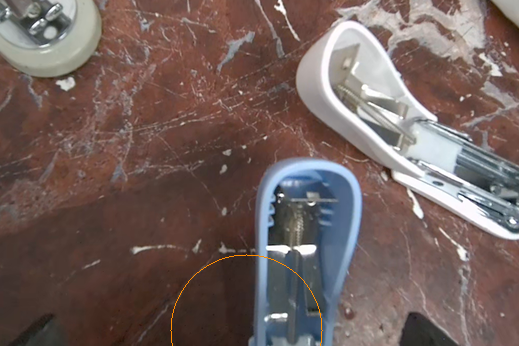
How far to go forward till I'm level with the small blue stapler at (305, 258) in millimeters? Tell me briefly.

Approx. 13 millimeters.

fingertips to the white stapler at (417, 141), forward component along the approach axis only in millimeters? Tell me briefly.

About 48 millimeters.

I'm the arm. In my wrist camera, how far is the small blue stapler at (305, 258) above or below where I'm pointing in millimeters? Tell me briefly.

14 millimeters up in the tool frame.

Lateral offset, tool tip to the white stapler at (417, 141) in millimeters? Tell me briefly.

Looks like 68 millimeters to the right.

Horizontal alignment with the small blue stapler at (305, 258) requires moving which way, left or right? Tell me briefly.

Hmm, right.

